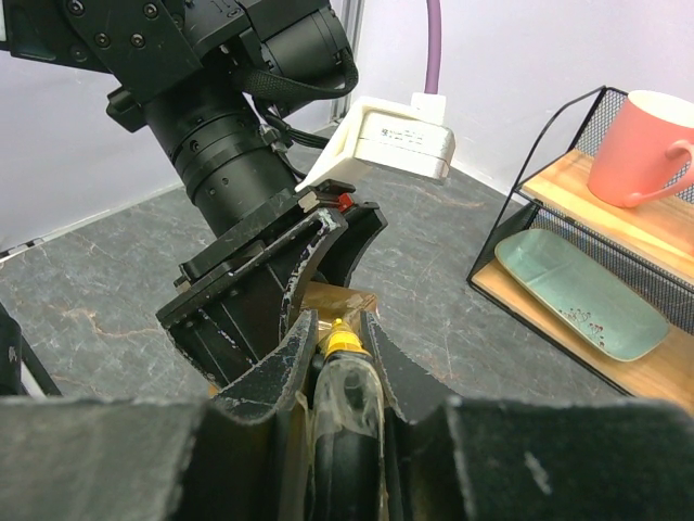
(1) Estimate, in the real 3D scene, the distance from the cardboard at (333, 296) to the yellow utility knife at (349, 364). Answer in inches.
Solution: The distance of the cardboard at (333, 296) from the yellow utility knife at (349, 364) is about 5.8 in.
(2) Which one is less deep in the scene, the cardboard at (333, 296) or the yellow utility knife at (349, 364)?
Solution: Comparing the cardboard at (333, 296) and the yellow utility knife at (349, 364), the smaller distance from the camera belongs to the yellow utility knife.
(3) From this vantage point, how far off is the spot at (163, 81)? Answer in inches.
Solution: The picture puts the spot at (163, 81) at a depth of 8.0 in.
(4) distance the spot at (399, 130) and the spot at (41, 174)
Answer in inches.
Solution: In the real scene, the spot at (399, 130) and the spot at (41, 174) are separated by 22.9 in, point to point.
